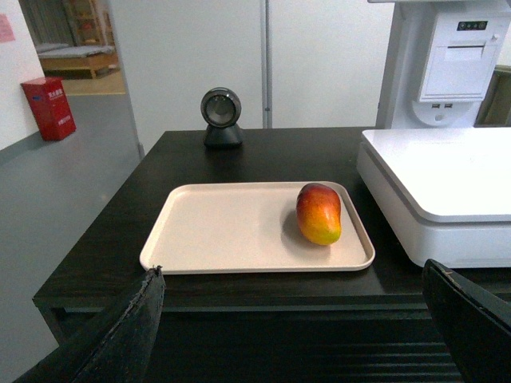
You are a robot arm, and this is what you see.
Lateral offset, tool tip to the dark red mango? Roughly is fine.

7 centimetres right

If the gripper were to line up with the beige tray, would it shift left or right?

Left

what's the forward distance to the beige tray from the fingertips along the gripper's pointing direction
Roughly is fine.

32 centimetres

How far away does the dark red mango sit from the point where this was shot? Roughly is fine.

42 centimetres

